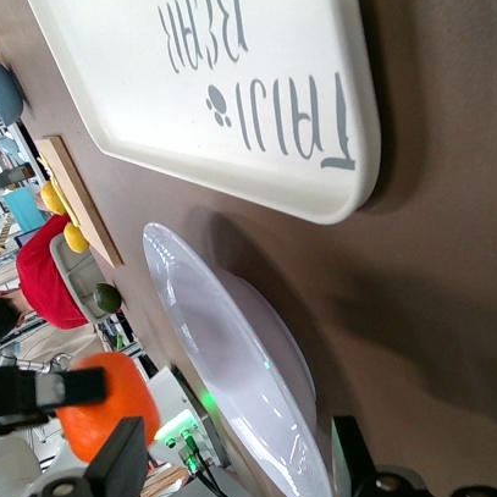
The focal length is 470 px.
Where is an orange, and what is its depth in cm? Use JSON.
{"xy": [88, 424], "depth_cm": 31.9}
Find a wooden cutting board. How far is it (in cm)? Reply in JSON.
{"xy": [61, 165], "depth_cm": 77.2}
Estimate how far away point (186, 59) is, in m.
0.22
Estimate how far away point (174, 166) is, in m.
0.28
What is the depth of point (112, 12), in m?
0.27
